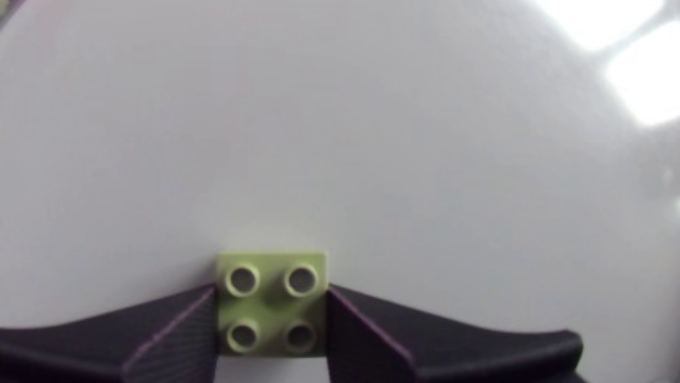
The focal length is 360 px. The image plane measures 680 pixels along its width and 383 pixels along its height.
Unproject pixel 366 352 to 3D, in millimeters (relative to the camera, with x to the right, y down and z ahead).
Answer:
(7, 33, 68)

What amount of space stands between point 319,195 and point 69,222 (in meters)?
0.094

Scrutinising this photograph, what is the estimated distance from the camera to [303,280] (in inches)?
3.93

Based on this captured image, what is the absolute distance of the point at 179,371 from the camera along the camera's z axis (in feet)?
0.201

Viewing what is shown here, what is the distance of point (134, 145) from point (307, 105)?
64 millimetres

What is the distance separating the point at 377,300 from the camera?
0.088 meters

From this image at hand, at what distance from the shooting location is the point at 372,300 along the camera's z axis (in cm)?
8.9

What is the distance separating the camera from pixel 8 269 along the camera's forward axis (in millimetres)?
96

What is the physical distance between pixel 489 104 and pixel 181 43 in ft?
0.407

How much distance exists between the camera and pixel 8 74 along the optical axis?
10.4 centimetres

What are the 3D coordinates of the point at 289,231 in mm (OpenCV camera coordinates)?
(-16, 13, 116)

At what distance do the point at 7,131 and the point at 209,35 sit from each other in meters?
0.101

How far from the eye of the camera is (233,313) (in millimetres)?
96

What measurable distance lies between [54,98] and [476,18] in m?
0.186

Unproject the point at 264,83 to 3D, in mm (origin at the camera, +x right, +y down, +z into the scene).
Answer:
(-26, -39, 121)

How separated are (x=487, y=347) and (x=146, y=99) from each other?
0.129 metres

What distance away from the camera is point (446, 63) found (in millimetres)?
133

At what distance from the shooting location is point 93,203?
0.350ft
